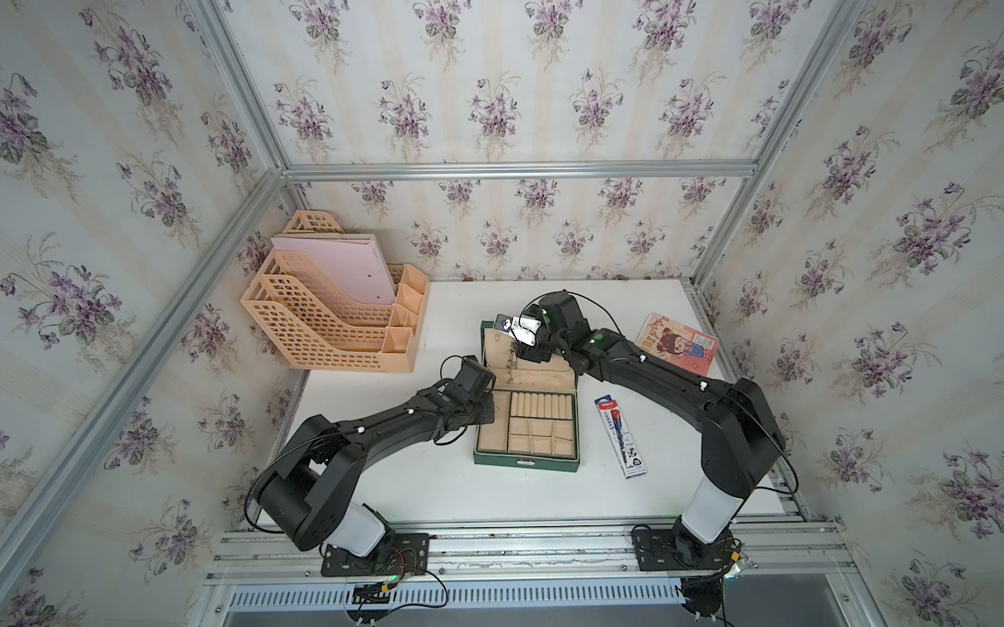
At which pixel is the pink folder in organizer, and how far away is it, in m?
(360, 274), 0.970 m
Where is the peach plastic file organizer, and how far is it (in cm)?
(296, 306), 95.9 cm
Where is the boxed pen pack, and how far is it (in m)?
(631, 464), 0.848 m
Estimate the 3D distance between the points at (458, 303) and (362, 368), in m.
0.35
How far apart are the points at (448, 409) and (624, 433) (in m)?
0.47
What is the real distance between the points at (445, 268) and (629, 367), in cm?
79.3
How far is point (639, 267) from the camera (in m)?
1.25
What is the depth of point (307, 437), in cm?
46.1
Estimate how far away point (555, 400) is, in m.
0.90
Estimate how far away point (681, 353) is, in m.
1.05
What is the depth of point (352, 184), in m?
1.02
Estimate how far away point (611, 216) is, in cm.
111.4
